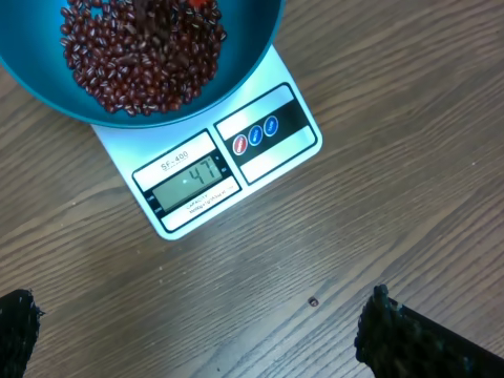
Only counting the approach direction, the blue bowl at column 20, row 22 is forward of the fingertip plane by 15.9cm.
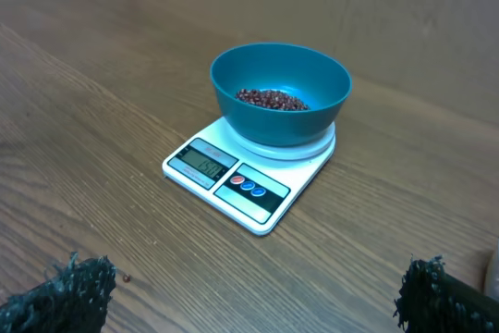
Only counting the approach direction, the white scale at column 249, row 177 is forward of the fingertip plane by 23.4cm.
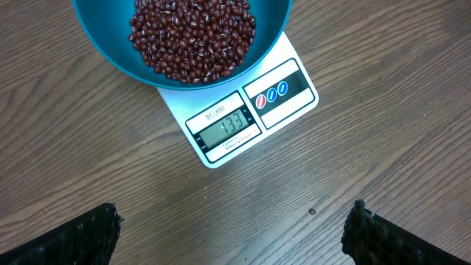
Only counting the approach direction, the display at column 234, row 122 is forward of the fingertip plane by 17.3cm.
